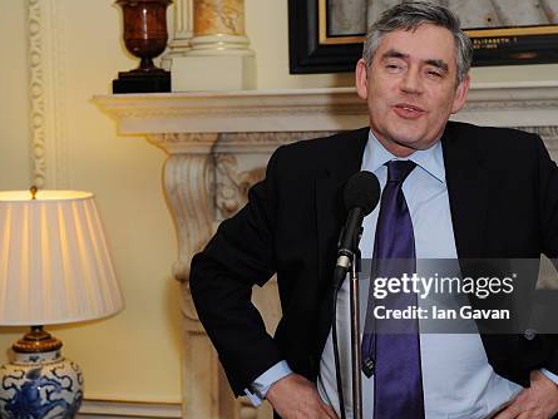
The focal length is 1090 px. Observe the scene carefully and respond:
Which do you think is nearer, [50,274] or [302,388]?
[302,388]

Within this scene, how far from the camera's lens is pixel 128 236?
344 cm

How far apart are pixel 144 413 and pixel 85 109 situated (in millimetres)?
977

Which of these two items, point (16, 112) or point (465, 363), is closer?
point (465, 363)

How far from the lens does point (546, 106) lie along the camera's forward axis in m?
2.83

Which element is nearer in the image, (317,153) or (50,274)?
(317,153)

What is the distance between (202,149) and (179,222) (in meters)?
0.23

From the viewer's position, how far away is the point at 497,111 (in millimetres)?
2873

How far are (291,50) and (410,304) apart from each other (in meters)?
1.32

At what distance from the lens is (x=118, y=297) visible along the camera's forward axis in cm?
312

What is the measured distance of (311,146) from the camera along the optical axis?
7.43ft

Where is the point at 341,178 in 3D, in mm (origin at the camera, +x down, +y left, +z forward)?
(-62, -126, 2182)

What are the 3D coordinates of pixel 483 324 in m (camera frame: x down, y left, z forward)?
(0.22, -0.40, 2.10)

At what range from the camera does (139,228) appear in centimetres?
343

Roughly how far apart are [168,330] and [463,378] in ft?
5.00

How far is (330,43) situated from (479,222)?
3.88 feet

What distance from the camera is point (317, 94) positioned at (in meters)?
2.96

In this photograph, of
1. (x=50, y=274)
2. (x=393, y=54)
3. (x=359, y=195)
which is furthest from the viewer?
(x=50, y=274)

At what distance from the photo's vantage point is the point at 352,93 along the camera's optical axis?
2920 millimetres

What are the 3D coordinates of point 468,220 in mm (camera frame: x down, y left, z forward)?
(21, -365, 2098)

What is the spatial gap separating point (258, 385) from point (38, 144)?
1.58 metres

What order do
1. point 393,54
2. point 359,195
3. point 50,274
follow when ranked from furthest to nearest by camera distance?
point 50,274, point 393,54, point 359,195

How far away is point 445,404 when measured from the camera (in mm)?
2061
